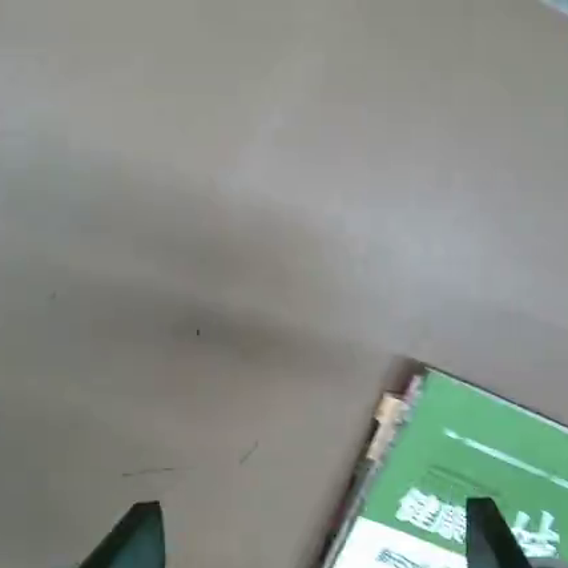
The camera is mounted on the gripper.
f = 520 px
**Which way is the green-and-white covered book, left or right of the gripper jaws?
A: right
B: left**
A

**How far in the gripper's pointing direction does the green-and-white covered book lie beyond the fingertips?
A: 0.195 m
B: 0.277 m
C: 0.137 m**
A

